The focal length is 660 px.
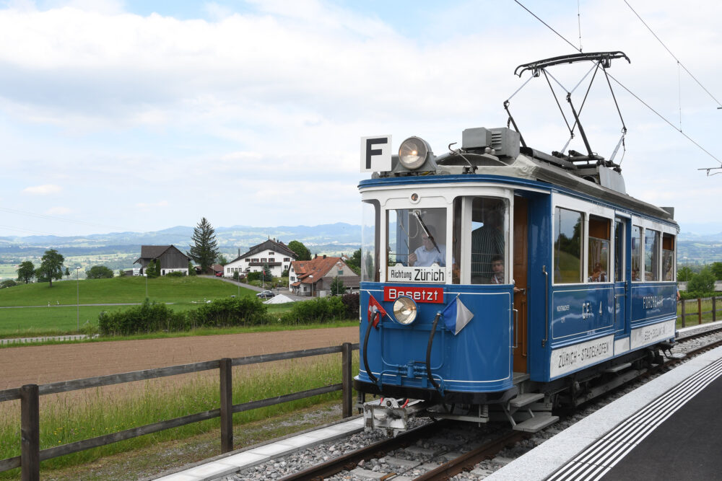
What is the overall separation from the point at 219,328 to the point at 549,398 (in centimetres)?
3007

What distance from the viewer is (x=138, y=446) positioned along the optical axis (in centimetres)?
754

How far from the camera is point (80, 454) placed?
7.00 metres

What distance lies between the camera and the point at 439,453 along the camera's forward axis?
7078 millimetres

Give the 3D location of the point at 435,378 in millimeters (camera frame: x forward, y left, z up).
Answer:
(6754, -762, -1428)

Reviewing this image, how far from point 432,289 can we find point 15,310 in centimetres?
7641

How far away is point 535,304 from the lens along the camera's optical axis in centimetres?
758

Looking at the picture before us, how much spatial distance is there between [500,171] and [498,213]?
20.3 inches

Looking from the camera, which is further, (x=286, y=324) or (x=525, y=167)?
(x=286, y=324)

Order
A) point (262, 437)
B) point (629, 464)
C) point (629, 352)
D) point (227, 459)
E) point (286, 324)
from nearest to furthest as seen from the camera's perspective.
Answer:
point (629, 464) < point (227, 459) < point (262, 437) < point (629, 352) < point (286, 324)

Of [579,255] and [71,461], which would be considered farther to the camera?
[579,255]

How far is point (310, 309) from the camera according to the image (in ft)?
132

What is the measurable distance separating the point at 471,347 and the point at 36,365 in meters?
21.5

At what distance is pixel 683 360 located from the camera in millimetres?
14727

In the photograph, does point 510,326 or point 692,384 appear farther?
point 692,384

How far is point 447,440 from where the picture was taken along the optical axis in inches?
302

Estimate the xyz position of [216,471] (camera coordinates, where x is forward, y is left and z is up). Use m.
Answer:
(6.11, 1.35, -2.15)

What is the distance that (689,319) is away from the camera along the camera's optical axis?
28.0 meters

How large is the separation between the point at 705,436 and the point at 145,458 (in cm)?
575

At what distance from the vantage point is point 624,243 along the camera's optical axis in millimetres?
10094

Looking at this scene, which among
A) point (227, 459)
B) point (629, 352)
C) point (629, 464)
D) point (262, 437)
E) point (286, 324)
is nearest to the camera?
point (629, 464)

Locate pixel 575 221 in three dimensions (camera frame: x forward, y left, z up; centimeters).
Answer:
(826, -270, 25)

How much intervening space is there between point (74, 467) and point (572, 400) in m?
6.02
